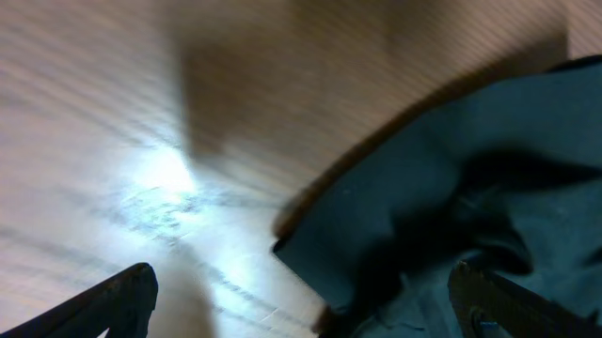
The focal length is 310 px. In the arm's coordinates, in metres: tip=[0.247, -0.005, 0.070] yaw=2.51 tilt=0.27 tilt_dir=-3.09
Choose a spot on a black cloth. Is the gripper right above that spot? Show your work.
Black cloth: at (475, 189)
Spot straight below the gripper: (269, 186)
Error right in the picture ≈ 0.133 m
Error up in the picture ≈ -0.008 m
Picture right, in the arm's axes = (cos(yaw), sin(yaw)) = (cos(2.51), sin(2.51)) = (-0.807, 0.590)
Picture up, in the arm's axes = (-sin(yaw), cos(yaw)) = (-0.590, -0.807)
Move = error right × picture right + error up × picture up = 0.133 × (-0.807, 0.590) + (-0.008) × (-0.590, -0.807) = (-0.103, 0.085) m
Target = tip + move = (0.247, -0.005) + (-0.103, 0.085) = (0.144, 0.080) m
Distance to move = √((-0.103)² + 0.085²) = 0.134 m
Lined up (within 0.02 m)? 0.134 ≥ 0.02, so no
